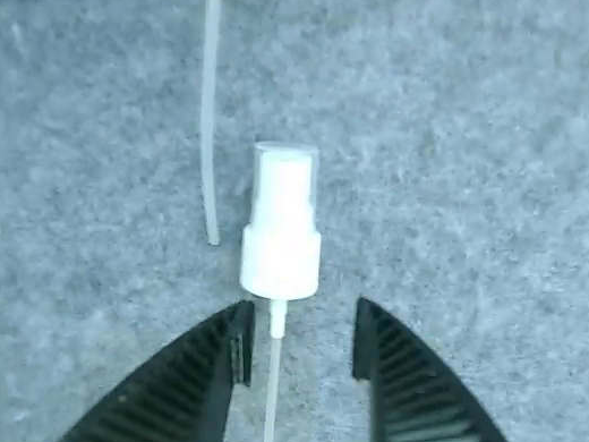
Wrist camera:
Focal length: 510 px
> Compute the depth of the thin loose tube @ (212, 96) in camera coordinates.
14.7 centimetres
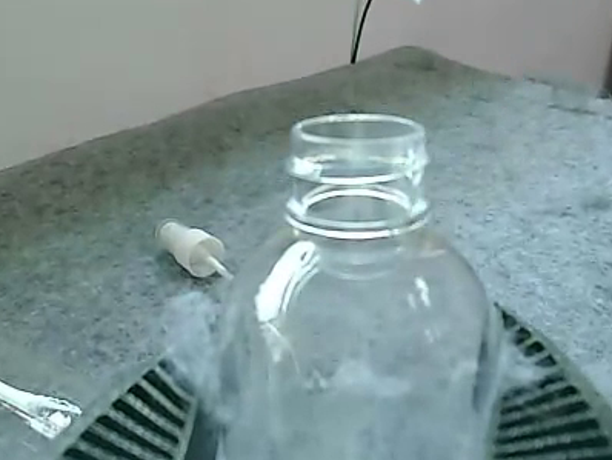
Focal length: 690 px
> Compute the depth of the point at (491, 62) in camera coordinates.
96.2 centimetres
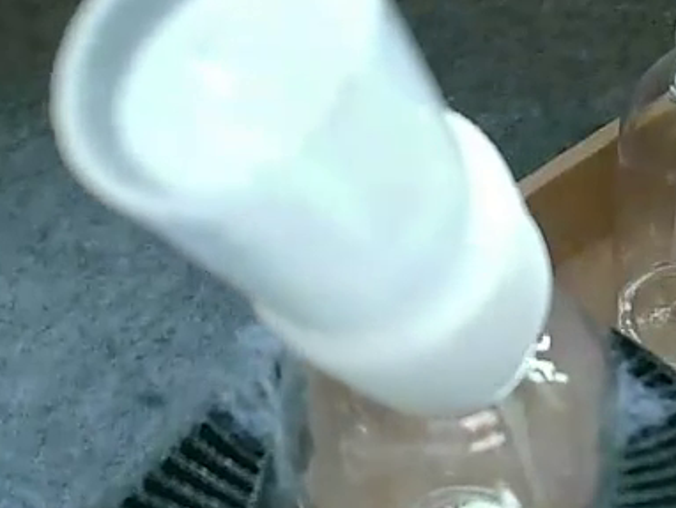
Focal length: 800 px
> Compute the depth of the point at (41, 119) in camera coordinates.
36.4 centimetres
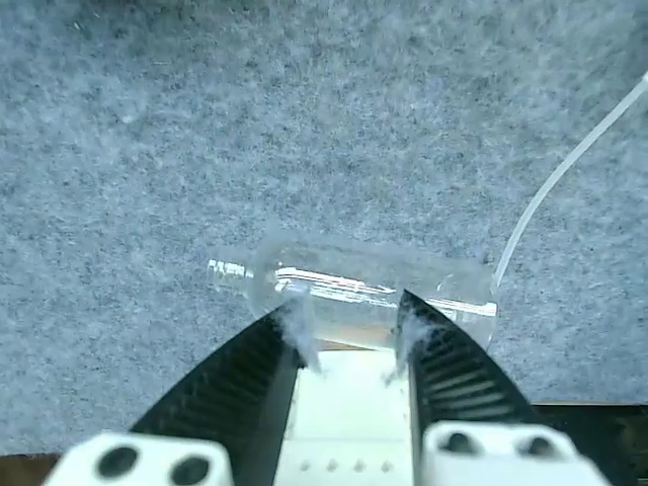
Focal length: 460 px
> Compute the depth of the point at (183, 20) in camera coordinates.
16.0 centimetres
